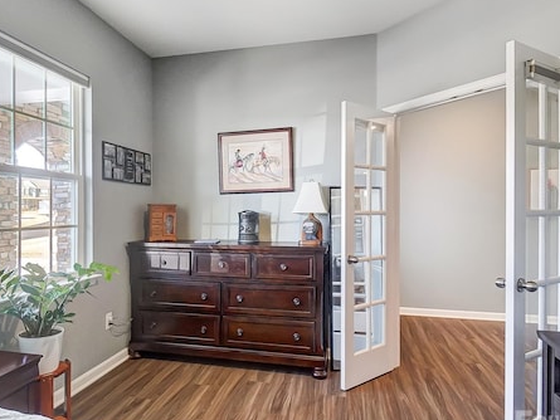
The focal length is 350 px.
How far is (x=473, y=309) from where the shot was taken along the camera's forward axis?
4210mm

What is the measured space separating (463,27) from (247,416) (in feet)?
9.50

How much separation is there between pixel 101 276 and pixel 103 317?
1.18 feet

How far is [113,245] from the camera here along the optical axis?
267 centimetres

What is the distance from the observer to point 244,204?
3.21m

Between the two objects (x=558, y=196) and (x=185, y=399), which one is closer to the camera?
(x=558, y=196)

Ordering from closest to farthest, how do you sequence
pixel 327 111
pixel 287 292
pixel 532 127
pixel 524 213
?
pixel 524 213
pixel 532 127
pixel 287 292
pixel 327 111

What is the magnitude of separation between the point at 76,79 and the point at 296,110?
178 centimetres

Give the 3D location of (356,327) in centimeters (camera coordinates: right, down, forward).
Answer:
(55, 88, 265)

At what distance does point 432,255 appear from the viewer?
433cm

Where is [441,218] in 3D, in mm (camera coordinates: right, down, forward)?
(1854, 103, 4312)

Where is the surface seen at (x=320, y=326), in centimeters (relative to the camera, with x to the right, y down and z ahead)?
(28, 86, 259)

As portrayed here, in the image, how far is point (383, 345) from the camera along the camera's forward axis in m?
2.72

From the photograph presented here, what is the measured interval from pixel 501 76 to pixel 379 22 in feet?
3.57

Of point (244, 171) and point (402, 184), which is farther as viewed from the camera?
point (402, 184)

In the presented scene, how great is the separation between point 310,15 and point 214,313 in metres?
2.43

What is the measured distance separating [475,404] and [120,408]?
7.36ft

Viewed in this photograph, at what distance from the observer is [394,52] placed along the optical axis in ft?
9.76

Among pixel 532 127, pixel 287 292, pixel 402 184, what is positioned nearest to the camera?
pixel 532 127

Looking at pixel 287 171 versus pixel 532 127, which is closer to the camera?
pixel 532 127

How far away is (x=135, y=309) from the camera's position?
9.25 ft

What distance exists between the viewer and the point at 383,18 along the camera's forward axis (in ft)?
9.29

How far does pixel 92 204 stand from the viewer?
244 centimetres
